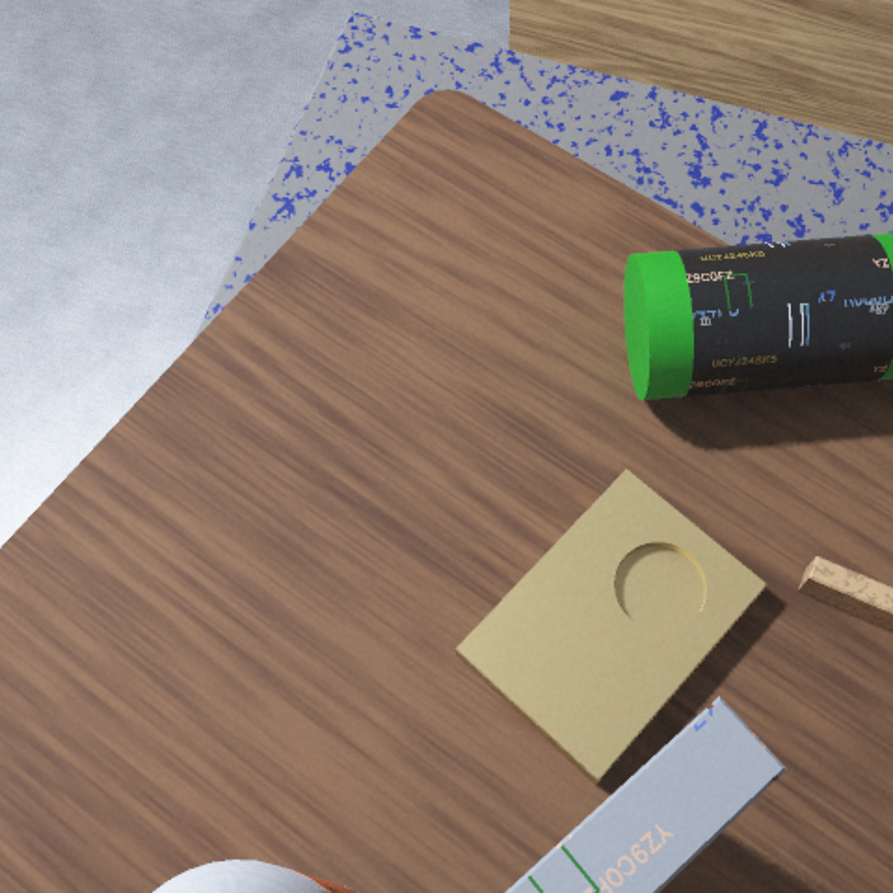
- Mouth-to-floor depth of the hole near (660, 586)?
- approximately 0.2 inches
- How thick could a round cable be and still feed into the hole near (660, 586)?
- approximately 1.2 inches
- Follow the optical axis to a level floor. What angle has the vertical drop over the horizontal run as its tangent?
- approximately 67°
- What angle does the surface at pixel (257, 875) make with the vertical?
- approximately 24°
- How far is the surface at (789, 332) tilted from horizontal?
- approximately 41°
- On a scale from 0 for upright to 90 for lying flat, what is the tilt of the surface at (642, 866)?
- approximately 90°
